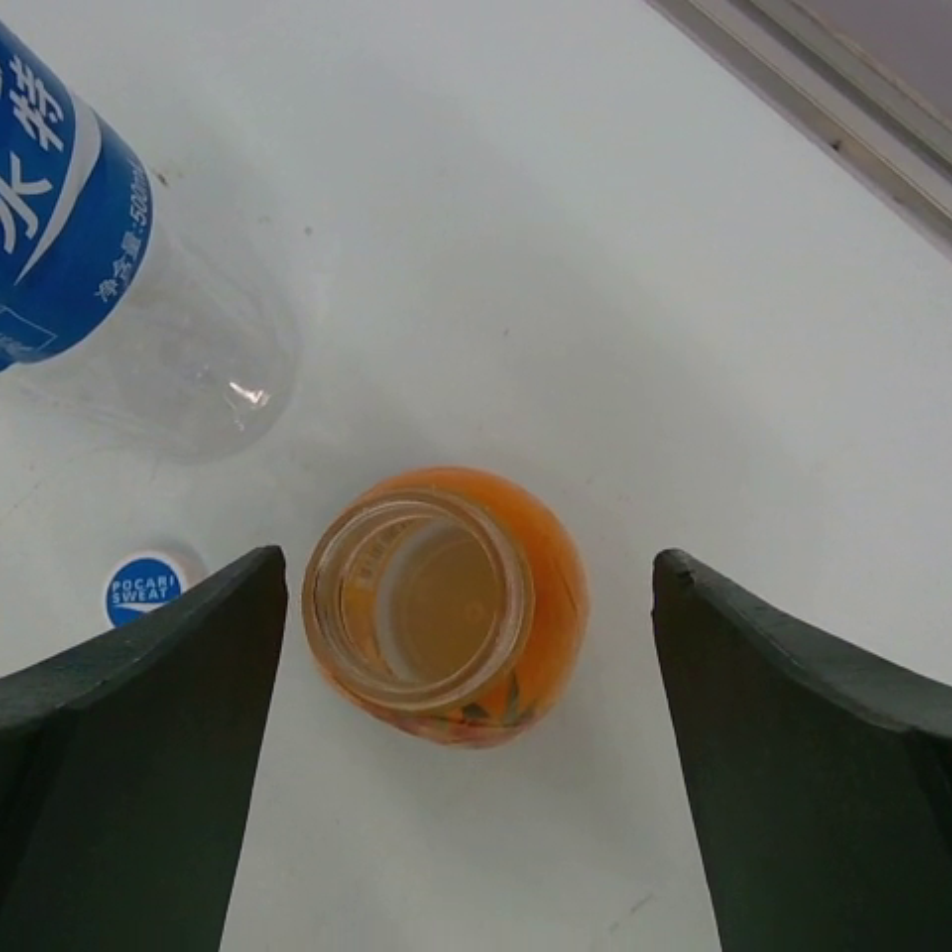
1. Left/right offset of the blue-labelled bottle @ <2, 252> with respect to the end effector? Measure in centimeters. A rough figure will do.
For the blue-labelled bottle @ <2, 252>: 8 cm to the left.
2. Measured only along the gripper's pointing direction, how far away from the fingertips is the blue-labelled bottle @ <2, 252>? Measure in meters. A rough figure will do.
Approximately 0.03 m.
